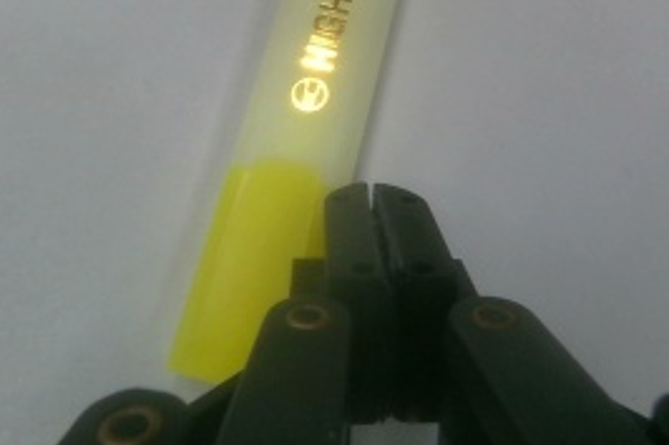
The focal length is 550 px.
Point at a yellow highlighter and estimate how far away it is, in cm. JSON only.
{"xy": [318, 71], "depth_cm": 12.1}
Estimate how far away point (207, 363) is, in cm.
9.0
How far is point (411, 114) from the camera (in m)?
0.128
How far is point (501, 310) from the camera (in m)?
0.072
